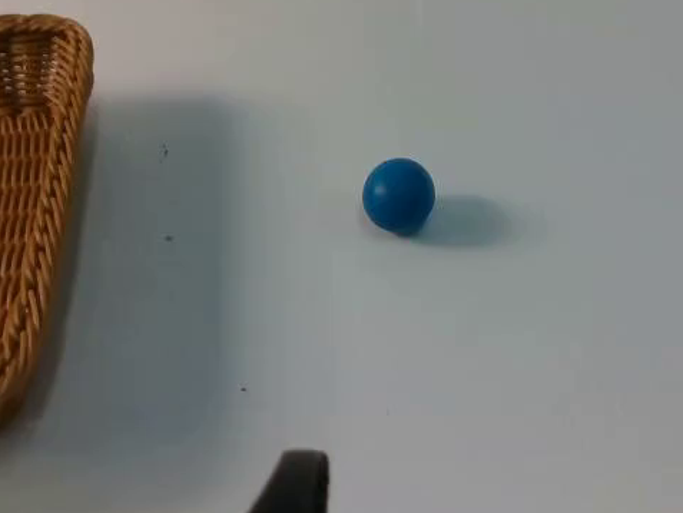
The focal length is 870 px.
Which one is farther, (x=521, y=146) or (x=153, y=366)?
(x=521, y=146)

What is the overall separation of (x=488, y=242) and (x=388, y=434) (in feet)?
0.475

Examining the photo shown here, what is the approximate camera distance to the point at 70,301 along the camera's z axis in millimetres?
502

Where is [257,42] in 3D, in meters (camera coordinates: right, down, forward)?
(-0.063, -0.161, 0.665)

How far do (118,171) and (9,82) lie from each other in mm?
91

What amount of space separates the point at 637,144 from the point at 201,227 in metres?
0.290

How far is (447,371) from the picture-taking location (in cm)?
46.2

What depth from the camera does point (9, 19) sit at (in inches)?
22.34

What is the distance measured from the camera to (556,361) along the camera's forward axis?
463 mm

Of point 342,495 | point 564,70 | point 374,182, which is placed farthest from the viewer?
point 564,70

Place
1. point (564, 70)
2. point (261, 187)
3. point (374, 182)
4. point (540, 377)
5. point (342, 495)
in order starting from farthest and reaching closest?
point (564, 70)
point (261, 187)
point (374, 182)
point (540, 377)
point (342, 495)

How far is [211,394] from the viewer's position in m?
0.458

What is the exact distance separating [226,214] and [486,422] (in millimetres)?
210

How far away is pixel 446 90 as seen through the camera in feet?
2.034

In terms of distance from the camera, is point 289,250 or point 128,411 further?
point 289,250

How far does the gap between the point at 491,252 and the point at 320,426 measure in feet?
0.503

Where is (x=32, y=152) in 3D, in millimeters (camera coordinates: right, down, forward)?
(-197, -66, 567)

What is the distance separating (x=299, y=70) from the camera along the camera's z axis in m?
0.640

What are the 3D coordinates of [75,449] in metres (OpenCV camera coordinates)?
(-0.133, 0.096, 0.439)

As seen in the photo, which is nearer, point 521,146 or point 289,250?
point 289,250

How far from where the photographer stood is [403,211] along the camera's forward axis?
0.506m

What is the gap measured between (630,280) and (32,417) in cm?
33.5

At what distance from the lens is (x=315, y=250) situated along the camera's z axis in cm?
52.3
